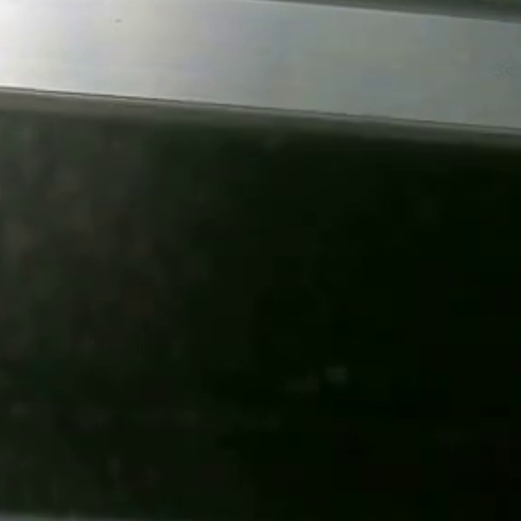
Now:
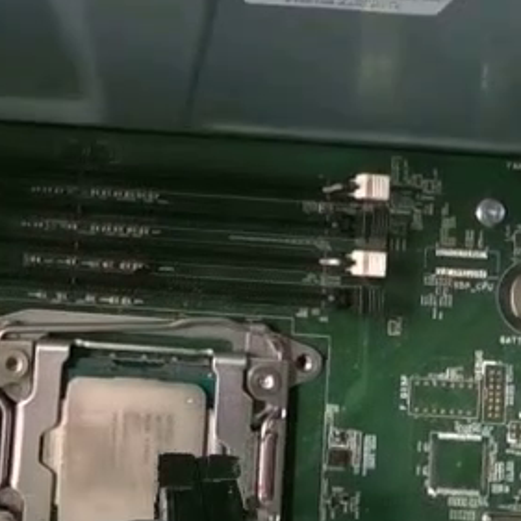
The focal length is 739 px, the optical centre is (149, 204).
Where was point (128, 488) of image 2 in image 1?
out of view
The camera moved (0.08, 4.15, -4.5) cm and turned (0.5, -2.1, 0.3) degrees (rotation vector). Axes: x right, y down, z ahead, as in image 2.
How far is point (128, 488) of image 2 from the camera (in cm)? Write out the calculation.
Same point in image 1: out of view, so can't triangulate
Depth by eye ≈ 19.8 cm
